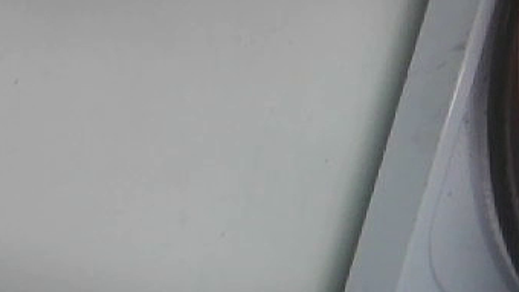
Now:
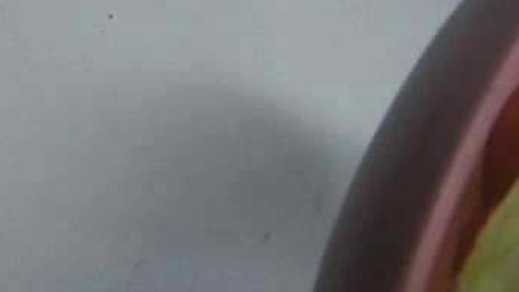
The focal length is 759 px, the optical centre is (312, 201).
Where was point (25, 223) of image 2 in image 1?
out of view
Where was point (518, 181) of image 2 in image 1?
moved
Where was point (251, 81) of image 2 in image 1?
out of view
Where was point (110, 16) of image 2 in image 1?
out of view
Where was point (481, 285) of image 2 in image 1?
moved
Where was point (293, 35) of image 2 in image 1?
out of view
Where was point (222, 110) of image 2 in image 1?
out of view
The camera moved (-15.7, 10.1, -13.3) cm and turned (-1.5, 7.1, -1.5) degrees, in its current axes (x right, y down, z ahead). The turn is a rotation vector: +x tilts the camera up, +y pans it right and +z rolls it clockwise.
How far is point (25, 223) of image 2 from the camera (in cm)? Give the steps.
Same point in image 1: out of view, so can't triangulate
Depth: about 27.3 cm
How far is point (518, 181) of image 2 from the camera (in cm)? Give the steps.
Same point in image 1: it moved, so can't triangulate
Depth: about 11.2 cm
